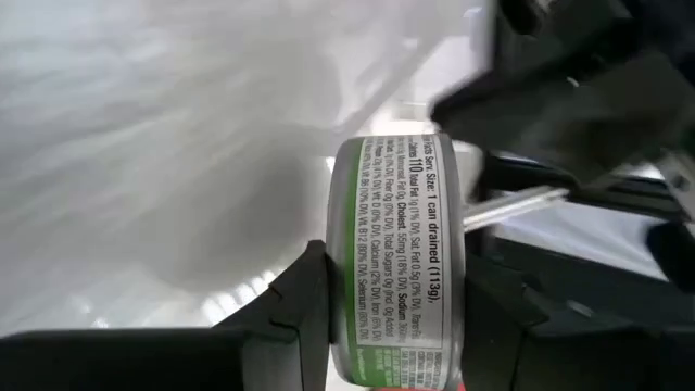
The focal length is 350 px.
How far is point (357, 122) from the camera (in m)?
0.179
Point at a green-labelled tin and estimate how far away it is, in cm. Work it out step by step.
Position in the image: (396, 261)
Opposite edges: (332, 266), (463, 261)
Size in the image = sqrt((463 - 332)^2 + (266 - 261)^2) = 131 px
Actual size ≈ 3.1 cm
Depth = focal length * actual size / size in the image = 350 * 3.1 / 131 = 8.3 cm
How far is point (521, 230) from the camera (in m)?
2.141
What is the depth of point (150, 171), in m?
0.092
